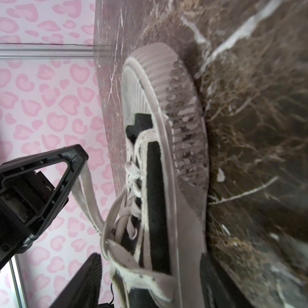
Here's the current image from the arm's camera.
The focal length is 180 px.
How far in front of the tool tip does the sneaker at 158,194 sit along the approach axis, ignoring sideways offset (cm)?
2.7

